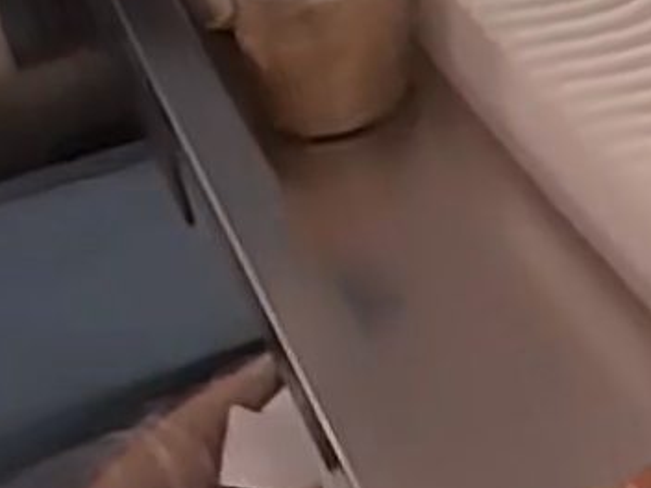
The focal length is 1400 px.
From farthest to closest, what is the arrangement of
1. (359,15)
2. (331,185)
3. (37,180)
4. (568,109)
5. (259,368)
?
1. (259,368)
2. (37,180)
3. (331,185)
4. (359,15)
5. (568,109)

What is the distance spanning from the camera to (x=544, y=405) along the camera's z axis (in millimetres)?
886

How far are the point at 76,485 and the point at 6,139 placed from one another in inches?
10.28

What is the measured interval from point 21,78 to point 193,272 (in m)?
0.211

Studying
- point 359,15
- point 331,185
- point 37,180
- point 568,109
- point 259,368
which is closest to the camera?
point 568,109

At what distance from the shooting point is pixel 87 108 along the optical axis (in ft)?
3.393

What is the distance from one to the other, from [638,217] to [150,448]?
57.5 centimetres

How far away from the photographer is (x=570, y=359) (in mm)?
866

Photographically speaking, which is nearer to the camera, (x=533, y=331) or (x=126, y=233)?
(x=533, y=331)

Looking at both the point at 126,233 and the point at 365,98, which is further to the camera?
the point at 126,233

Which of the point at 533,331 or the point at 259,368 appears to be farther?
the point at 259,368

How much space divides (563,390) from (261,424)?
348 millimetres

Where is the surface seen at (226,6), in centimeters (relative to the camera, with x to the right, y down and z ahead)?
(-5.6, -13.4, 79.0)

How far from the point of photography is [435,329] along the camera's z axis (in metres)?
0.885

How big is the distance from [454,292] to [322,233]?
8.9 cm

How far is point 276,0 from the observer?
708mm

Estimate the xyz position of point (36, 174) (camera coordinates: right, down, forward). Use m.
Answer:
(-0.203, -0.049, 1.001)

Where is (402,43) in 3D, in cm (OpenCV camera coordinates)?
(4.2, -11.0, 76.3)

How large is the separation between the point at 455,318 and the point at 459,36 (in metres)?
0.204

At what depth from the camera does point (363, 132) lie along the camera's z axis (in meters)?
0.796

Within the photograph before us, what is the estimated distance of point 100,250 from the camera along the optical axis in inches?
40.42

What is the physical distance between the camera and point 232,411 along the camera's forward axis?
114.1 cm

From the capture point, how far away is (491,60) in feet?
2.402
